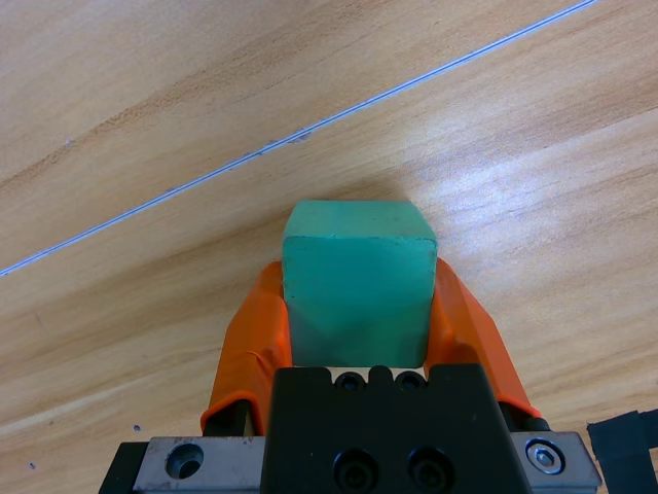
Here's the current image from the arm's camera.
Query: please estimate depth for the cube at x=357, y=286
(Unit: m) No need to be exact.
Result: Depth: 0.11 metres.
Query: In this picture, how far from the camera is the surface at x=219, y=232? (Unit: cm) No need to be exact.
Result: Depth: 15 centimetres.
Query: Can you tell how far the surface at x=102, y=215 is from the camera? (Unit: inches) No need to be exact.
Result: I'd estimate 6 inches.
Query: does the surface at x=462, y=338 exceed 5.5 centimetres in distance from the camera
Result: yep
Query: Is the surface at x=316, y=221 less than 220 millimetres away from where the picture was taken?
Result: yep
